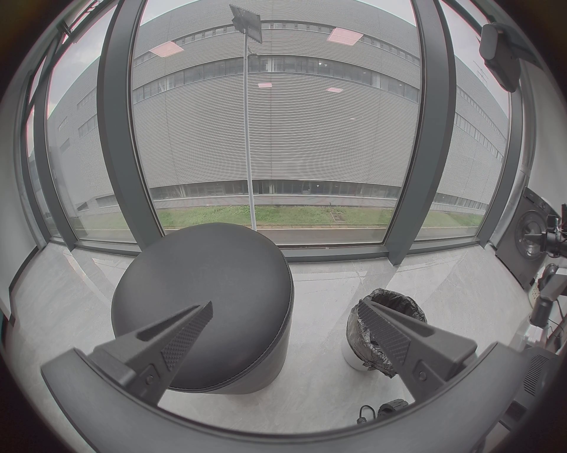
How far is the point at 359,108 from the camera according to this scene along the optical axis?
1.603 feet

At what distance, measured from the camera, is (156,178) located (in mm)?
599

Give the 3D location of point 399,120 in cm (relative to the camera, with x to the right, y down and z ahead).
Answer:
(51.9, -48.6, 50.0)

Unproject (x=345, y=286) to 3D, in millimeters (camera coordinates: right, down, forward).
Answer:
(296, 288, 693)

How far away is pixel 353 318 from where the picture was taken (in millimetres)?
367

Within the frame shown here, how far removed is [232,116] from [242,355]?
696mm

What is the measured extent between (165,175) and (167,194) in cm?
9.9

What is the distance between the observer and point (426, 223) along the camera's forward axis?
0.841 metres

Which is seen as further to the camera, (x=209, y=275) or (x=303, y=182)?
(x=303, y=182)

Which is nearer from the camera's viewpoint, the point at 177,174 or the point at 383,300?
the point at 383,300

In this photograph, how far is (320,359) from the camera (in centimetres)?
42.2

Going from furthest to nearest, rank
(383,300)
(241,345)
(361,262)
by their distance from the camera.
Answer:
(361,262) > (383,300) > (241,345)

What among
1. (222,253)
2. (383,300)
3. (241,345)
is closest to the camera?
(241,345)

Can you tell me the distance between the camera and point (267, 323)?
0.520 feet

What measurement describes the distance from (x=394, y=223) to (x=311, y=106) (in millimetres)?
743

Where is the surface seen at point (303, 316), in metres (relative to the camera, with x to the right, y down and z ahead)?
(0.077, 0.362, 0.566)

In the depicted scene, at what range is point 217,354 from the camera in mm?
122

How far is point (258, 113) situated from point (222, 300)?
0.624m

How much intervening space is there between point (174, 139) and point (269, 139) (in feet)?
1.368

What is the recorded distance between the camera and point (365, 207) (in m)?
0.751

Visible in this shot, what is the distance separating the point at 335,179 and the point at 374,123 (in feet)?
1.016

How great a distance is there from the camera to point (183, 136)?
51.8cm

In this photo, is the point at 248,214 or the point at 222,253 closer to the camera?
the point at 222,253
